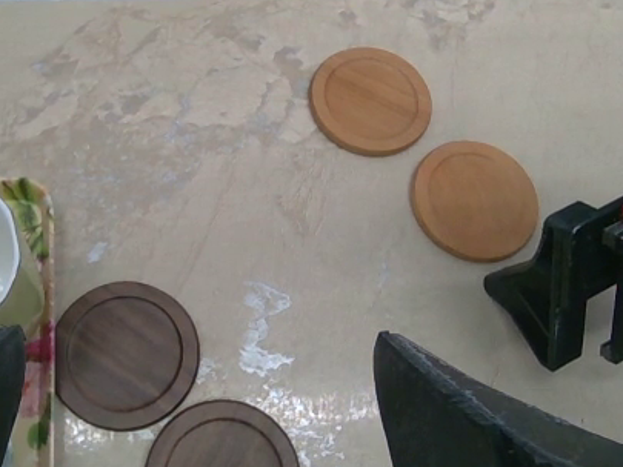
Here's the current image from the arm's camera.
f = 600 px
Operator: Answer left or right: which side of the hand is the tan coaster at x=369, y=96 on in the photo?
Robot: Right.
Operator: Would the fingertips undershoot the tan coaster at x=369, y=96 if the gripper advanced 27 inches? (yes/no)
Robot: No.
